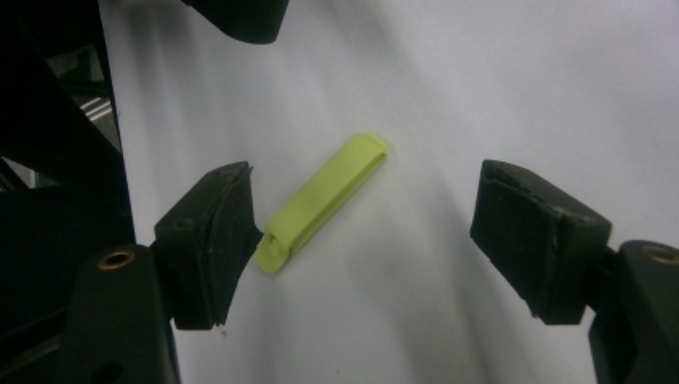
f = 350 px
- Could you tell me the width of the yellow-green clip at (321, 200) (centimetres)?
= 1.5
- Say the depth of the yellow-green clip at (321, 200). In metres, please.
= 0.128
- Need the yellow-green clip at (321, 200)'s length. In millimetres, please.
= 67
